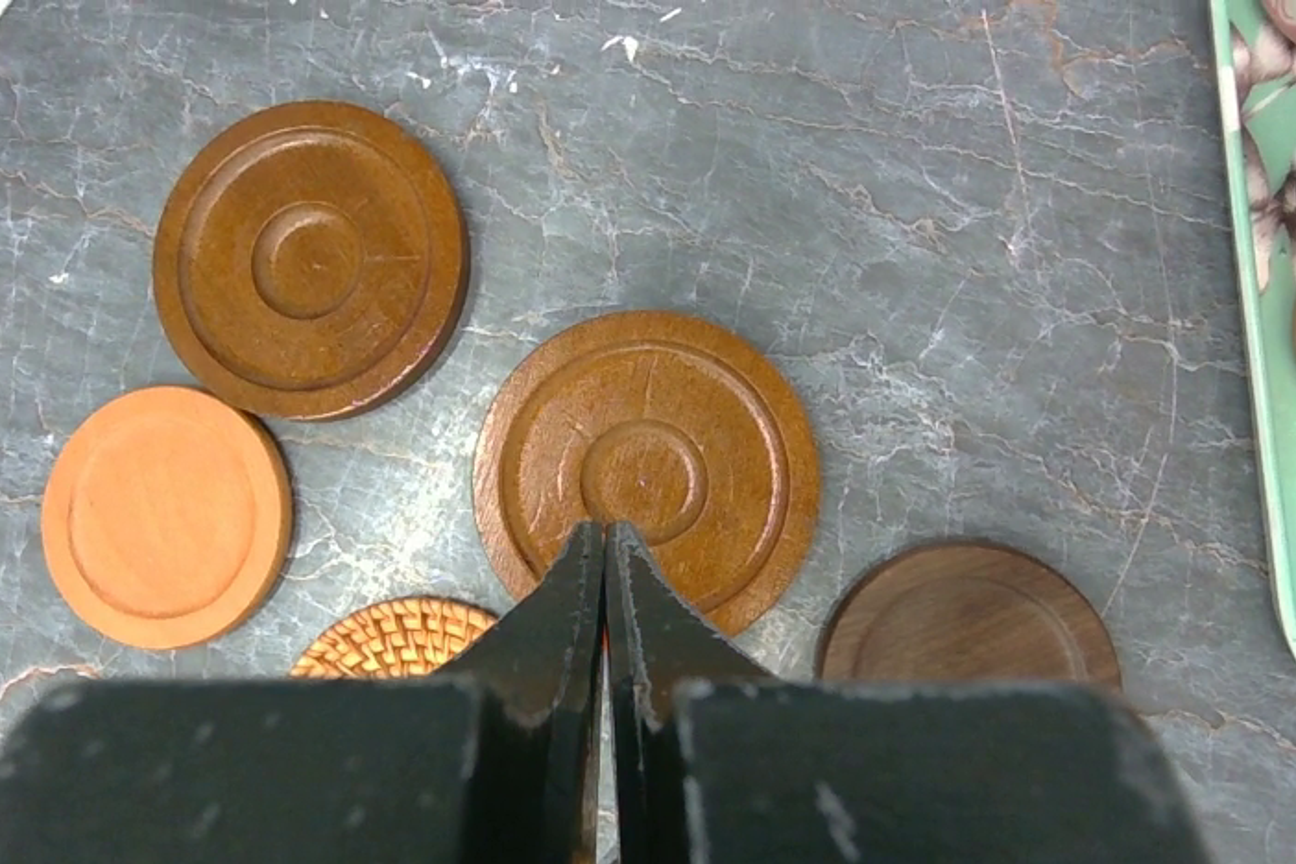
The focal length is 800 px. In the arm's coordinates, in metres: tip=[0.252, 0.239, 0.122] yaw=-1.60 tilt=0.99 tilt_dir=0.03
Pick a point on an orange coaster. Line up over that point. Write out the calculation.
Orange coaster: at (168, 488)
Spot straight below the gripper: (643, 533)
Offset right in the image: about -0.163 m
Offset up in the image: about 0.016 m
Image right, in the arm's axes = (cos(yaw), sin(yaw)) = (cos(-1.60), sin(-1.60)) = (-0.029, -1.000)
Image up, in the arm's axes = (-sin(yaw), cos(yaw)) = (1.000, -0.029)
Move = offset right * image right + offset up * image up = -0.163 * (-0.029, -1.000) + 0.016 * (1.000, -0.029) = (0.021, 0.163) m
New position = tip + move = (0.252, 0.239) + (0.021, 0.163) = (0.273, 0.402) m
Length of the move = sqrt(0.021^2 + 0.163^2) = 0.164 m
Already lined up (within 0.02 m)? 0.164 >= 0.02, so no
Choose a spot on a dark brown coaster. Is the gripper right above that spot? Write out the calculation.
Dark brown coaster: at (960, 613)
Spot straight below the gripper: (643, 533)
Offset right in the image: about 0.097 m
Offset up in the image: about -0.025 m
Image right, in the arm's axes = (cos(yaw), sin(yaw)) = (cos(-1.60), sin(-1.60)) = (-0.029, -1.000)
Image up, in the arm's axes = (-sin(yaw), cos(yaw)) = (1.000, -0.029)
Move = offset right * image right + offset up * image up = 0.097 * (-0.029, -1.000) + (-0.025) * (1.000, -0.029) = (-0.028, -0.096) m
New position = tip + move = (0.252, 0.239) + (-0.028, -0.096) = (0.224, 0.143) m
Length of the move = sqrt((-0.028)^2 + (-0.096)^2) = 0.100 m
Lined up (within 0.02 m)? 0.100 >= 0.02, so no
